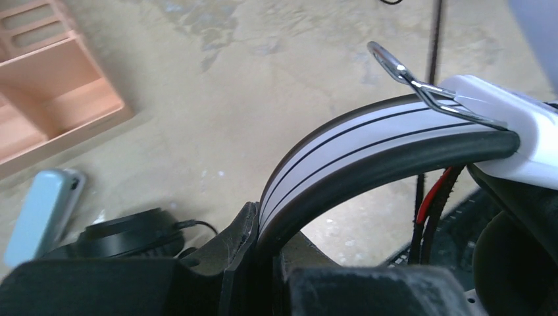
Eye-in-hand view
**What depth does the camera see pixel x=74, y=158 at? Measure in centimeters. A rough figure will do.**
33 centimeters

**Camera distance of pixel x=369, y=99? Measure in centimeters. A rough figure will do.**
44 centimeters

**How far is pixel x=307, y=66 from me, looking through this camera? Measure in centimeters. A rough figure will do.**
42 centimeters

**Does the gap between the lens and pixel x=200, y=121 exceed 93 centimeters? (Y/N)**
N

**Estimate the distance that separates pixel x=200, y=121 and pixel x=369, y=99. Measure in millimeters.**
258 millimeters

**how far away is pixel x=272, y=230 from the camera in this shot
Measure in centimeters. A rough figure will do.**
8 centimeters

